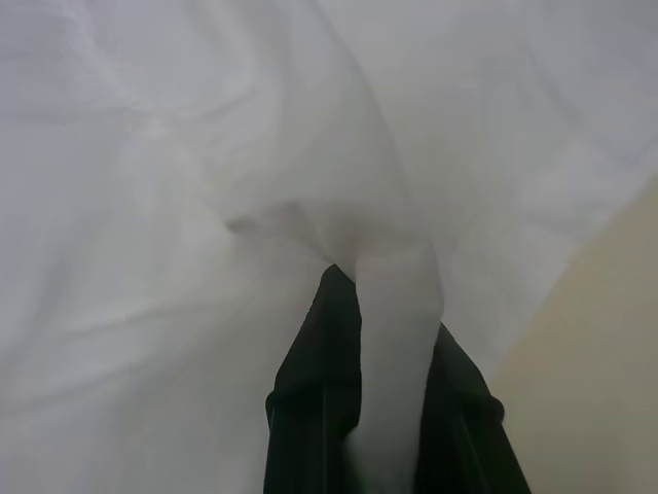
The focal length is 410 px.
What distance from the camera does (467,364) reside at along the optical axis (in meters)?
0.066
